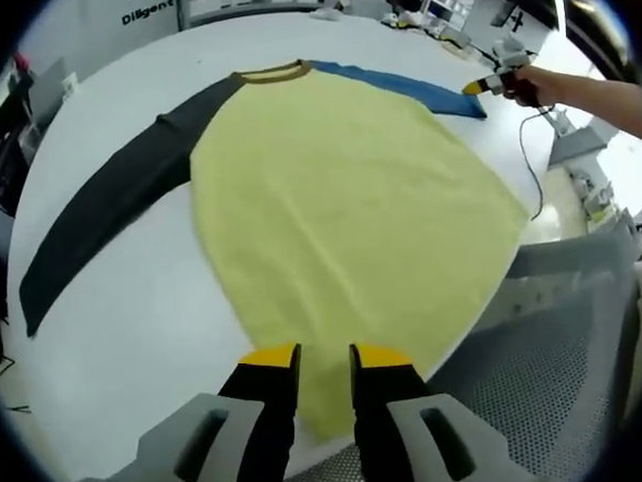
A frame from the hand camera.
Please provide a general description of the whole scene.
A long-sleeved shirt with a yellow body, one dark sleeve and one blue sleeve is spread out on a white table. A gripper with yellow-tipped jaws is in the foreground, and a person's arm extends from the right, holding a handheld device with a yellow tip. A grey mesh chair is at the lower right, and assorted equipment is visible in the background.
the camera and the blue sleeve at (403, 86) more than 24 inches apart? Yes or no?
No
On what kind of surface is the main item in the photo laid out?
A white table.
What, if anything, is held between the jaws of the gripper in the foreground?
Nothing appears to be held.
